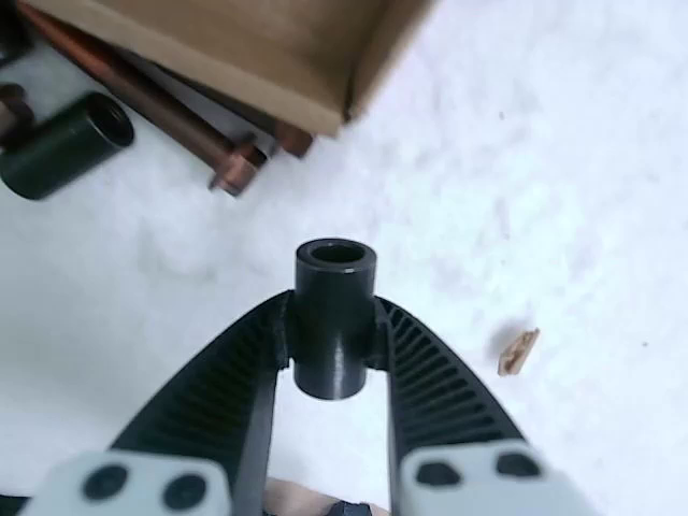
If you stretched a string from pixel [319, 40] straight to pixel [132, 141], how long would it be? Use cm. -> approx. 6.3 cm
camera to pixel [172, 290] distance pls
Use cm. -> approx. 16.5 cm
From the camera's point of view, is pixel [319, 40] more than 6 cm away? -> yep
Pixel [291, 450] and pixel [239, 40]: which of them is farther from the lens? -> pixel [291, 450]
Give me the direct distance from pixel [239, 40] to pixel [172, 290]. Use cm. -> approx. 8.5 cm
